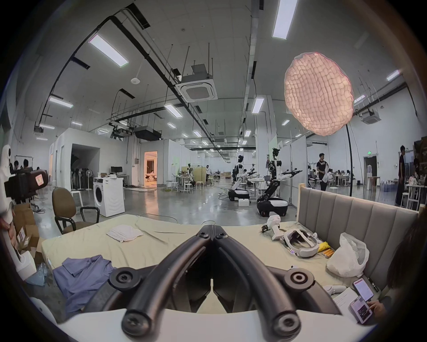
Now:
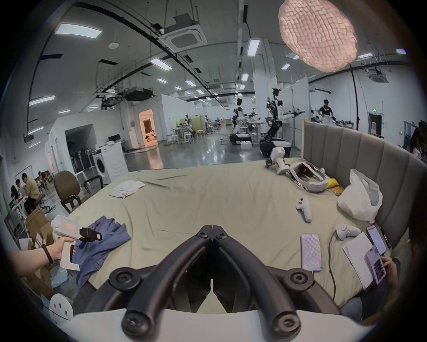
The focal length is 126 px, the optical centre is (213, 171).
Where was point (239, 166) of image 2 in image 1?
[236, 230]
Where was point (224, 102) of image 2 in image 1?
[226, 155]
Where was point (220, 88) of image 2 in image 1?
[223, 142]
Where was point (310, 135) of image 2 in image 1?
[306, 200]
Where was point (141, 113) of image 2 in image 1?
[147, 152]
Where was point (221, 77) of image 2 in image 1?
[226, 130]
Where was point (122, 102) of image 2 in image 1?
[131, 137]
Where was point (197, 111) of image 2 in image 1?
[199, 161]
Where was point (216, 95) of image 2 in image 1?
[219, 148]
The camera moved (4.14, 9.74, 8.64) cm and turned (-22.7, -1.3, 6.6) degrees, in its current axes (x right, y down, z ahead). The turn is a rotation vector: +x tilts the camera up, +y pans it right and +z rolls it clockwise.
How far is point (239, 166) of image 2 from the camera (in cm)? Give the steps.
In image 1: (236, 230)
Lens distortion: too large to triangulate
Depth by eye ≈ 105.2 cm
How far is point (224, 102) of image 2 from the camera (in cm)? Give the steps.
In image 1: (226, 155)
Lens distortion: too large to triangulate
Depth by eye ≈ 699.7 cm
